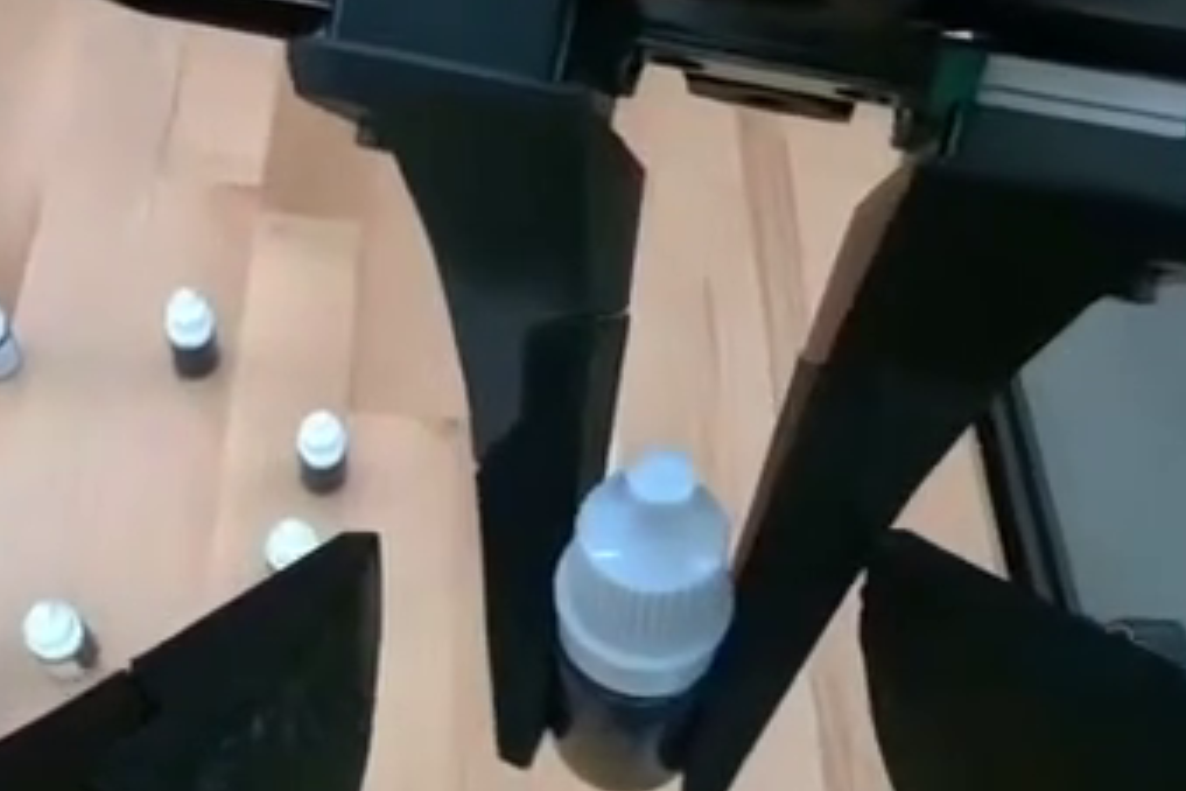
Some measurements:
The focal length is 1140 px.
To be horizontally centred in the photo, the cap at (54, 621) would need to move right.
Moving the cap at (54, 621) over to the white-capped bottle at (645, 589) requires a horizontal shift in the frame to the right.
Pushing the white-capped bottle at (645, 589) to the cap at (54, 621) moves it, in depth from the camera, farther
